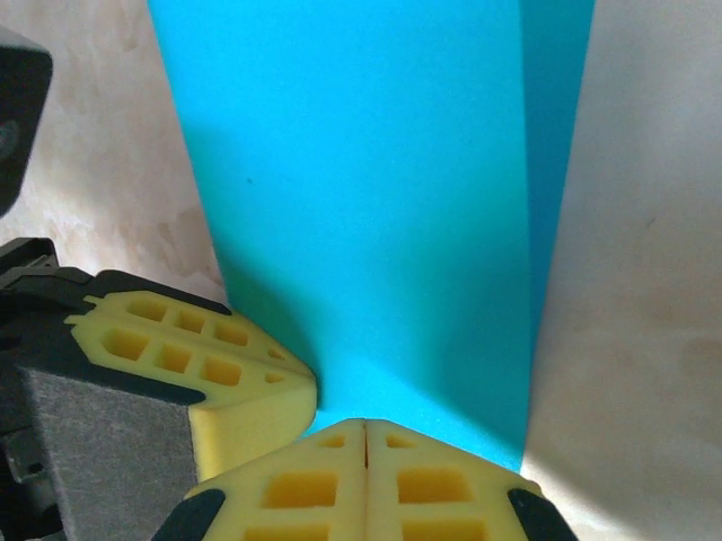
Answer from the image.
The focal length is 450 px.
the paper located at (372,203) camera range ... 10 cm
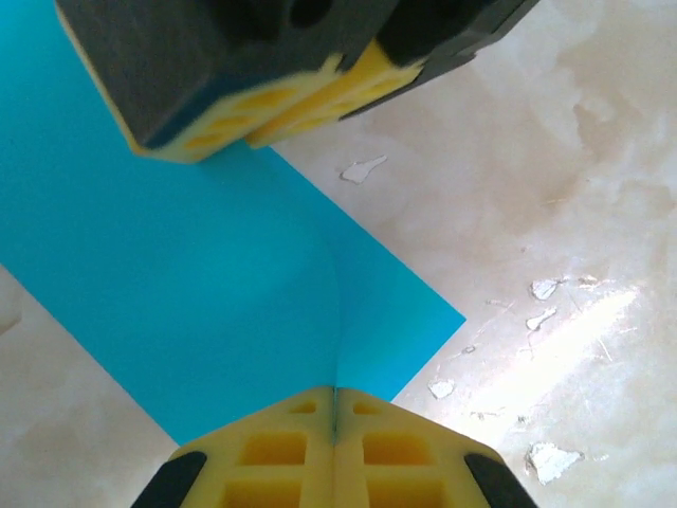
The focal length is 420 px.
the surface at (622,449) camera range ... 13 cm
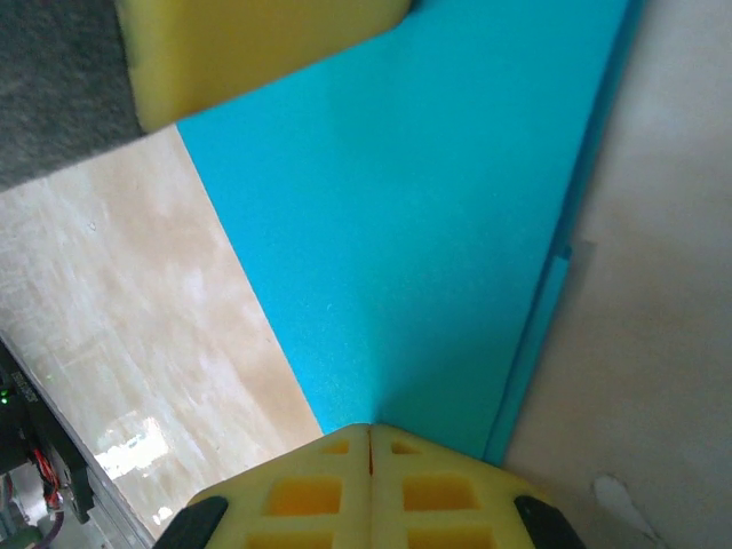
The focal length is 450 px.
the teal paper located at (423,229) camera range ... 7 cm
